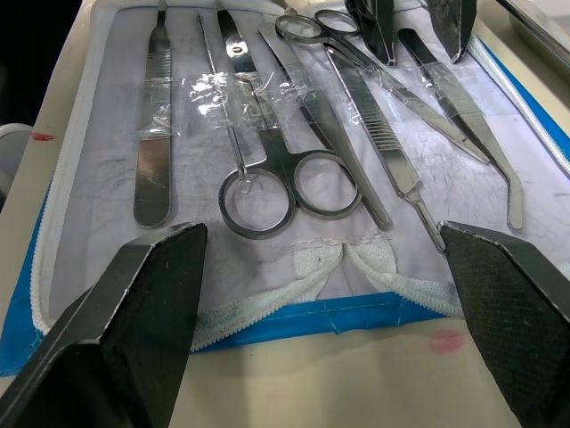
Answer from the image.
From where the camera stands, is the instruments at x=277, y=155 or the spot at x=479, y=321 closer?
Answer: The spot at x=479, y=321, by the look of it.
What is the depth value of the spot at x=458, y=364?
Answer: Looks like 3.3 inches.
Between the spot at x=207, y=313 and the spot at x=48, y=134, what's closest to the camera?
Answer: I'd say the spot at x=207, y=313.
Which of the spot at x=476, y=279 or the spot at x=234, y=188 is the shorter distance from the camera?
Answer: Should be the spot at x=476, y=279.
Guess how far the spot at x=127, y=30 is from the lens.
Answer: The spot at x=127, y=30 sits about 6.2 inches away.
